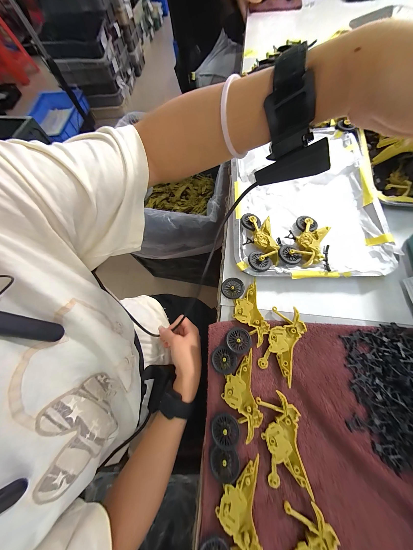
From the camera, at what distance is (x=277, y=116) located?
0.151 meters

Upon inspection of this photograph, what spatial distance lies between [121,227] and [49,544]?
13.07 inches

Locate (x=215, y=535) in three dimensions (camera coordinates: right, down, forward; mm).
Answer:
(11, 294, 202)

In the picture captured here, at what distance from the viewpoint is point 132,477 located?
0.833ft

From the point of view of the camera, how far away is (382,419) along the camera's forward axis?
0.759 feet

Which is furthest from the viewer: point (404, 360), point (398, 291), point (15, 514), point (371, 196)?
point (371, 196)

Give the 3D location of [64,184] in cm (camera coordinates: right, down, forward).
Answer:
(-13.4, -8.6, 16.9)

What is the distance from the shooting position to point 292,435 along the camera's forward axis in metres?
0.228

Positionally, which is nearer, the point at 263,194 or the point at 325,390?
the point at 325,390

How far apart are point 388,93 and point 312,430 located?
1.139 feet

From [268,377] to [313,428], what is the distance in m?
0.078

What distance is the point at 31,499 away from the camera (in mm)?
153

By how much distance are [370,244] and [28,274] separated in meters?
0.472

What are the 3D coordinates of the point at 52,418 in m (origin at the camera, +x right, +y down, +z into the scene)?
(-0.146, 0.137, 0.170)

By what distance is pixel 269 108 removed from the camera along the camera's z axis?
0.148 metres

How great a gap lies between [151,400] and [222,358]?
170 millimetres

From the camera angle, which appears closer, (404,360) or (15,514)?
(15,514)

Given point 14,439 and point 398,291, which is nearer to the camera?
point 14,439

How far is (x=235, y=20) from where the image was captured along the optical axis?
83.0 centimetres

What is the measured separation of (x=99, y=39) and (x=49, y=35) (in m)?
0.494

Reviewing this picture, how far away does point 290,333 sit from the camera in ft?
0.894

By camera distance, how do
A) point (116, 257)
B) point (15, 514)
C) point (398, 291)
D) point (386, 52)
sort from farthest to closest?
point (116, 257) → point (398, 291) → point (15, 514) → point (386, 52)

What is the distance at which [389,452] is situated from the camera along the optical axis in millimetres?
218
